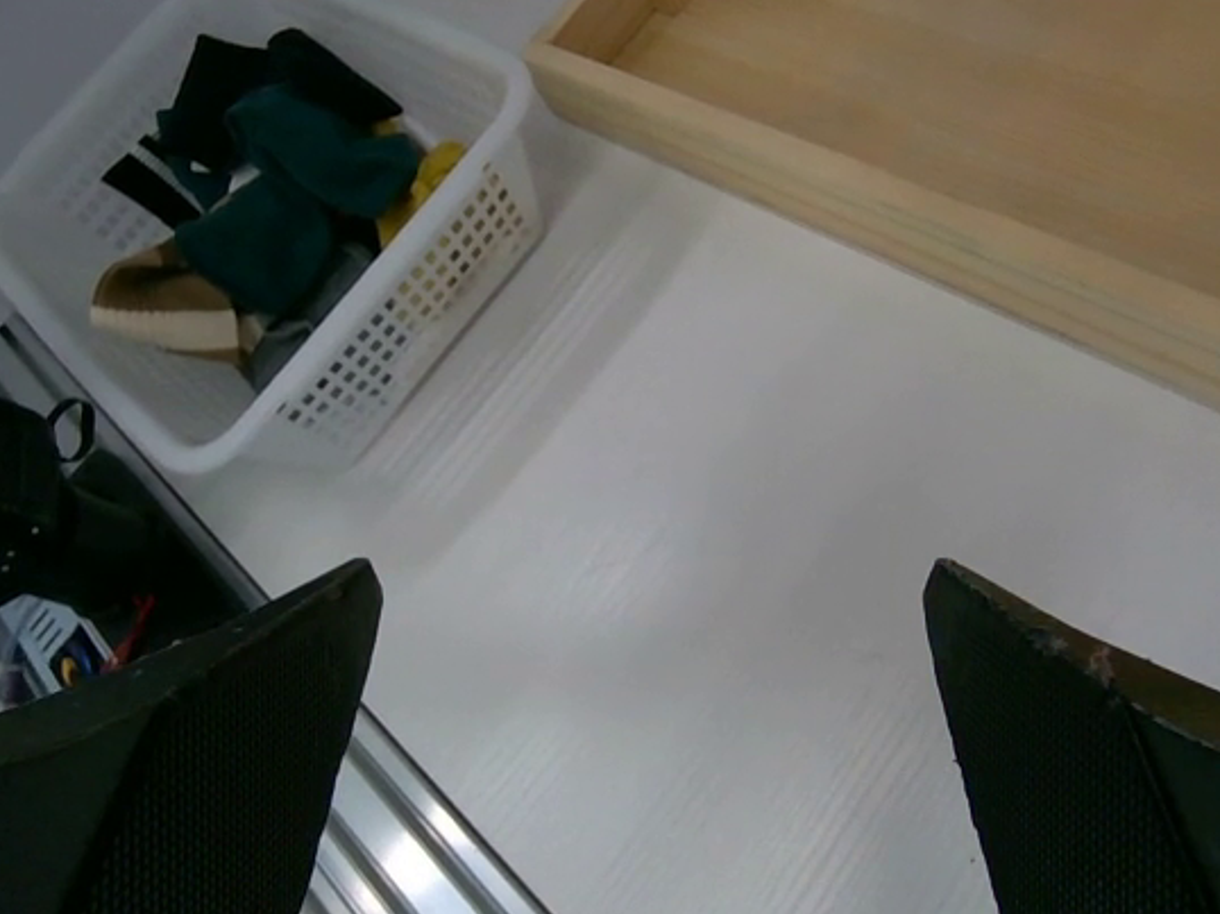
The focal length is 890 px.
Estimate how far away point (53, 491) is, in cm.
44.7
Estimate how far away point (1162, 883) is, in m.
0.080
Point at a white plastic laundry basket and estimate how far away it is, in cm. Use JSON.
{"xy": [48, 225], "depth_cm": 58.6}
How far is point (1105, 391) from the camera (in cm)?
38.1
